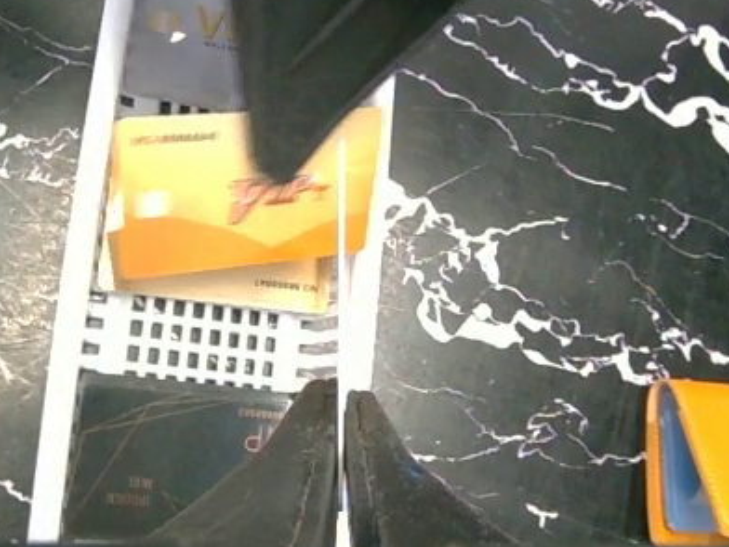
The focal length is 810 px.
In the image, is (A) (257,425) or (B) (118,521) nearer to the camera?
(B) (118,521)

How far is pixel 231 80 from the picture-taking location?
0.316 meters

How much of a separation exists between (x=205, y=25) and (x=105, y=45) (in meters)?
0.053

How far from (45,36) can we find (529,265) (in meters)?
0.224

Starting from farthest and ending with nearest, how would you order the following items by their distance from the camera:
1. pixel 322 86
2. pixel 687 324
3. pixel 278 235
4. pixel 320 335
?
pixel 687 324, pixel 320 335, pixel 278 235, pixel 322 86

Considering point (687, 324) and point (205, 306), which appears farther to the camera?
point (687, 324)

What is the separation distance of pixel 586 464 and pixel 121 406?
0.208 meters

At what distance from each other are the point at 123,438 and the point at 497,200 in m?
0.193

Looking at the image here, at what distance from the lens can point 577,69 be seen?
15.64 inches

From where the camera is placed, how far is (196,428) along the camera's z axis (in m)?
0.292

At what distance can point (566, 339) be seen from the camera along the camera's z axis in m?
0.370

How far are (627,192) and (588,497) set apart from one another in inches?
5.82

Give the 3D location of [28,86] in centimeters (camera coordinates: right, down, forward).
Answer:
(-12.6, -7.0, 30.2)

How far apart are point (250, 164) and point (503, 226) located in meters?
0.155

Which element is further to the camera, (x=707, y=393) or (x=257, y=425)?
(x=707, y=393)

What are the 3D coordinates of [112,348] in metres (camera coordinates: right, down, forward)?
(-0.093, 0.028, 0.294)

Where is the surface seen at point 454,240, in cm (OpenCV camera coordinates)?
(4.0, -1.4, 35.7)

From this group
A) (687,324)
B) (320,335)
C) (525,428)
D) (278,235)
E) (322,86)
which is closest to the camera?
(322,86)

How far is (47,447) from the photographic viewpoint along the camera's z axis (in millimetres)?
246

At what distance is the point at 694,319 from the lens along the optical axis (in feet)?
1.310

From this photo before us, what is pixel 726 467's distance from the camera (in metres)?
0.348

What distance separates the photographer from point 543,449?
35.7 centimetres

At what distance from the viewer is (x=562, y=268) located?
376mm
